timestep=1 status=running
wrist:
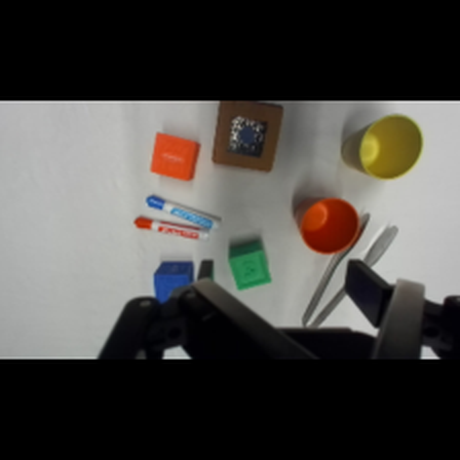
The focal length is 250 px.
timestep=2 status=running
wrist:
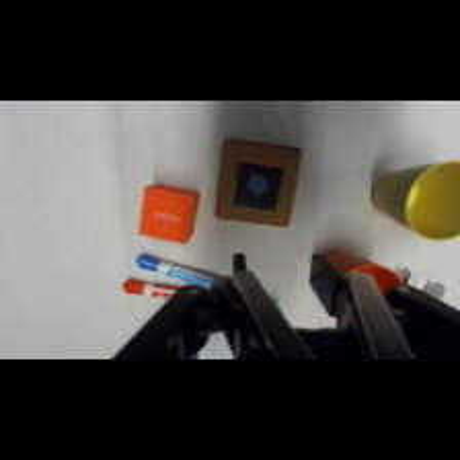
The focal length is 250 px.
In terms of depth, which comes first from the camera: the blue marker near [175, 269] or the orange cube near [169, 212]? The orange cube.
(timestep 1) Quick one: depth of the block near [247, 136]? 35.9 cm.
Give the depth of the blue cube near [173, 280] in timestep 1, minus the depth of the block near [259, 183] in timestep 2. 11.1 cm.
